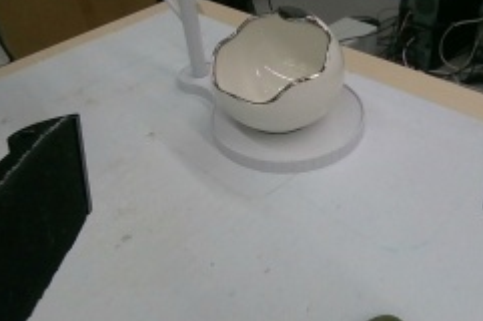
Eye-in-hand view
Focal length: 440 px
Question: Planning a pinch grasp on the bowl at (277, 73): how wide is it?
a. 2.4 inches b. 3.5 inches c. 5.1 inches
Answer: c. 5.1 inches

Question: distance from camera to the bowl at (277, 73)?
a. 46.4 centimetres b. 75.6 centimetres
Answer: a. 46.4 centimetres

